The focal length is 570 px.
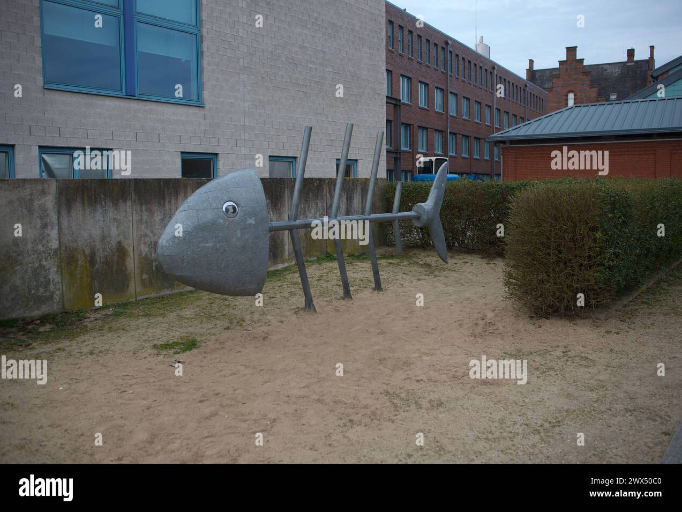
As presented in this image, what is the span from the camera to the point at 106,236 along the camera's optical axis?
924cm

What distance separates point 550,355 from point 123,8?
11.3 meters

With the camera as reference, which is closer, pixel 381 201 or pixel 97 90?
pixel 97 90

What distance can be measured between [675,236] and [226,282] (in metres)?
9.92

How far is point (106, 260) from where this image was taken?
30.4 feet

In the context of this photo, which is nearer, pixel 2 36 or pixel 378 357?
pixel 378 357

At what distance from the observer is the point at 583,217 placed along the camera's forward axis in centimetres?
763

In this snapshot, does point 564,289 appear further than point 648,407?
Yes

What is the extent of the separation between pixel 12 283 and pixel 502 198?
36.5 feet

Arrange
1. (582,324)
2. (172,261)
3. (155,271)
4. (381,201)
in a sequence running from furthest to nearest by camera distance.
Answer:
(381,201)
(155,271)
(582,324)
(172,261)

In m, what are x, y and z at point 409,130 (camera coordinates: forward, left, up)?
(43.13, -5.22, 9.58)

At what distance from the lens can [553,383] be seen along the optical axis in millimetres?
5784

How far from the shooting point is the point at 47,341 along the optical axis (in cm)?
736

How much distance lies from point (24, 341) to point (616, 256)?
26.7 ft

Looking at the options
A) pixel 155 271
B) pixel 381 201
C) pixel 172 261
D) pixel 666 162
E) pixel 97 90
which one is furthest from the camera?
pixel 666 162

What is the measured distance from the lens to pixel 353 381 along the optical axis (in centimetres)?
591

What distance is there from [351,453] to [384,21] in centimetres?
1826

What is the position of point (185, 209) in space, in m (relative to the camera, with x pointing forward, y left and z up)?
(6.34, 1.74, 0.52)

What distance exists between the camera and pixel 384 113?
2003cm

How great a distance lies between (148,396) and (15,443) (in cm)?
125

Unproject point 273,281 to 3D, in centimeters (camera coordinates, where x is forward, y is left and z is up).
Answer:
(1137, 135, -52)

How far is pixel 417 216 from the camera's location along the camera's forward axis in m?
9.90

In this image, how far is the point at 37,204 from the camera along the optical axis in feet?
27.2
